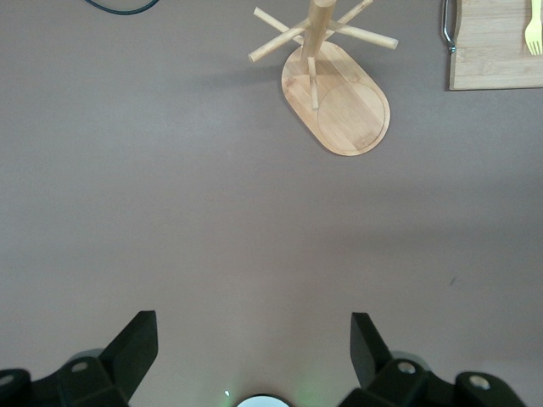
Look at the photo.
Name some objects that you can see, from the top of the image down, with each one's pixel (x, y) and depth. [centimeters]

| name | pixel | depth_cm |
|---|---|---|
| wooden cutting board | [492, 52] | 54.8 |
| wooden mug rack | [347, 112] | 58.1 |

